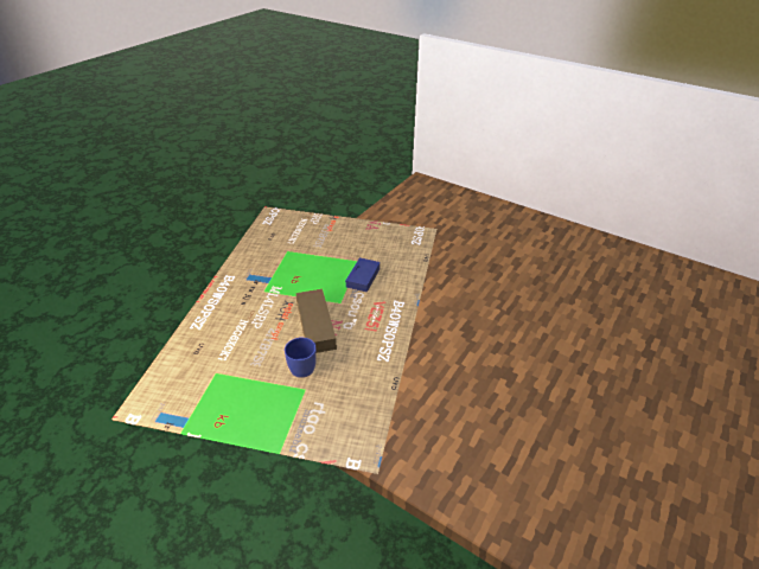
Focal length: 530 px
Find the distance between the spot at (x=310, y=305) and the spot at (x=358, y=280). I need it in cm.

12.5 cm

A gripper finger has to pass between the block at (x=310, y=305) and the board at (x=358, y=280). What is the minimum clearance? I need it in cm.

5.7 cm

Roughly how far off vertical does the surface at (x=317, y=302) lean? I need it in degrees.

90 deg

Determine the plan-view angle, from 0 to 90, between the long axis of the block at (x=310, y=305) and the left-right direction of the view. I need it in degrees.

75 deg

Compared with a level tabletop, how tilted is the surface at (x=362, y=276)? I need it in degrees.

1 deg

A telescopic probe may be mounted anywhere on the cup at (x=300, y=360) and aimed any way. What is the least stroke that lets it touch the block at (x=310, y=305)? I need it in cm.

0.7 cm

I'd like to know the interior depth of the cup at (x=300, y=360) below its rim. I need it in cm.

4.7 cm

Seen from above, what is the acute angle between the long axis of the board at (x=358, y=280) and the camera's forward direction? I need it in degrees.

19 deg

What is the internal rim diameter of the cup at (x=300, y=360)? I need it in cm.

5.0 cm

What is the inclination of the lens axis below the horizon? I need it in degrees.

40 deg

